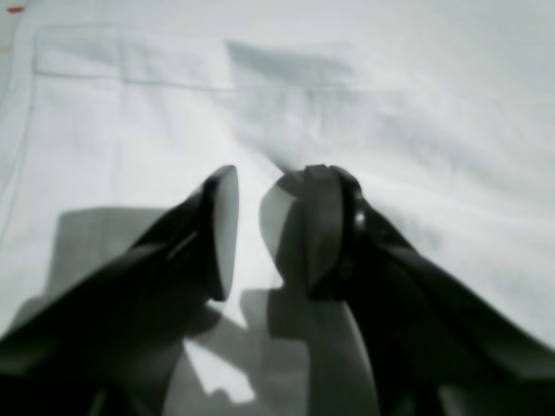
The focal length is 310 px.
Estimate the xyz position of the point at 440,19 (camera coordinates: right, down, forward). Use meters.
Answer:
(0.089, -0.103, 0.171)

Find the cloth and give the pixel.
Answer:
(424, 115)

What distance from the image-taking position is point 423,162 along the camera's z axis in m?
0.139

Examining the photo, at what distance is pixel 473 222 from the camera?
0.128 metres

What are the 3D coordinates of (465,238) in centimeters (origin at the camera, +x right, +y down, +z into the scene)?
(7.5, 1.2, 12.4)

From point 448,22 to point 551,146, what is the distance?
8.4 cm

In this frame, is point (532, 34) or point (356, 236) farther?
point (532, 34)

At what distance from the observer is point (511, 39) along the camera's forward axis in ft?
0.557

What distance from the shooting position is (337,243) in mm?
86

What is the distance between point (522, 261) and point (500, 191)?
0.031 metres

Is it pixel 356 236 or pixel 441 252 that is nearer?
pixel 356 236

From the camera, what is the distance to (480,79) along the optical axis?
0.517 ft

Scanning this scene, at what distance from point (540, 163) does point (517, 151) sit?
0.011 m

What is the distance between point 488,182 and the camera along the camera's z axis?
136 mm

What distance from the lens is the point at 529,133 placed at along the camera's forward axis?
14.7 cm

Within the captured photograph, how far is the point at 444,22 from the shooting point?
0.170m

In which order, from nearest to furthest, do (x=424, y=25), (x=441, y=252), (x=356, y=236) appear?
(x=356, y=236), (x=441, y=252), (x=424, y=25)
